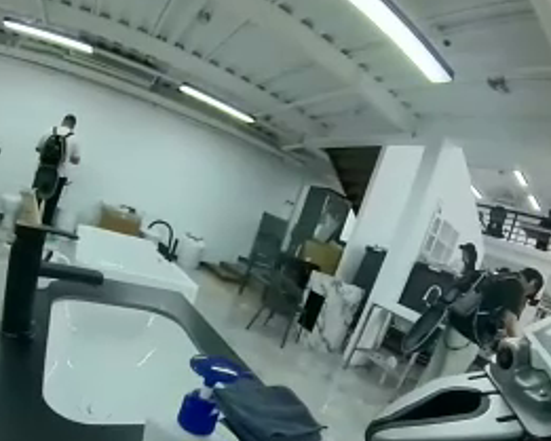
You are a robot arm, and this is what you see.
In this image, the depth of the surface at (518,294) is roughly 1.88 metres.
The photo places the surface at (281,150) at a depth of 5.39 metres.
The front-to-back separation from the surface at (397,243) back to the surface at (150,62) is 1.04 metres.
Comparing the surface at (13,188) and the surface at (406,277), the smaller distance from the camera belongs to the surface at (406,277).
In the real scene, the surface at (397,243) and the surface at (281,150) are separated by 2.73 metres, point to point.
